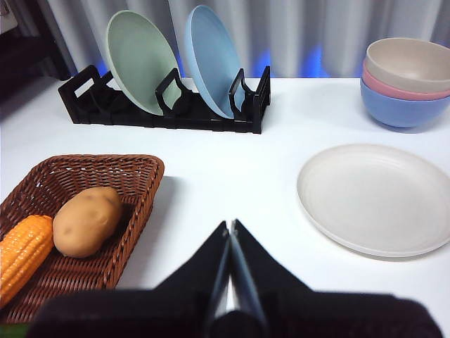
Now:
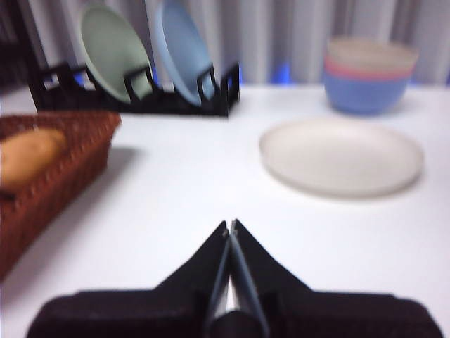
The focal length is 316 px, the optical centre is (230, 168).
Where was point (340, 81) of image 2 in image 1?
[379, 98]
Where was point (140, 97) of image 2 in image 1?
[171, 106]
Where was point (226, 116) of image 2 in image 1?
[260, 132]
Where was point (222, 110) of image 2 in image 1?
[255, 126]
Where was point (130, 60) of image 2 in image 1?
[157, 64]
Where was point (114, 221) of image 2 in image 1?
hidden
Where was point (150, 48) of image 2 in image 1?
[174, 42]
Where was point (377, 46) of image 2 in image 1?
[421, 48]
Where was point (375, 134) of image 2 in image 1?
[413, 166]
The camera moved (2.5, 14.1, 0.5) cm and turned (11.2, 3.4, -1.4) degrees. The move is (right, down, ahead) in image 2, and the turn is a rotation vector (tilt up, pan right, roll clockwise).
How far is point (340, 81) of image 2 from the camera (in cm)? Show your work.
Match in image 1: (379, 98)
Lens distortion: small
Without the rotation = (379, 98) rotated by (-11.2, -3.4, 1.4) degrees = (355, 165)
Parallax in y = 165 - 81 = 84 px
Pixels from centre = 165 - 168 = -3 px
Depth = (focal length * move down - pixels from centre * move ahead) / parallax = (316 * 14.1 - (-3) * 0.5) / 84 = (4455.6 - (-1.5)) / 84 = 4457.1 / 84 = 53.1 cm
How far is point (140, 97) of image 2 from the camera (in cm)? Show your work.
Match in image 1: (171, 106)
Lens distortion: small
Without the rotation = (171, 106) rotated by (-11.2, -3.4, 1.4) degrees = (153, 167)
Parallax in y = 167 - 97 = 70 px
Pixels from centre = 167 - 168 = -1 px
Depth = (focal length * move down - pixels from centre * move ahead) / parallax = (316 * 14.1 - (-1) * 0.5) / 70 = (4455.6 - (-0.5)) / 70 = 4456.1 / 70 = 63.7 cm
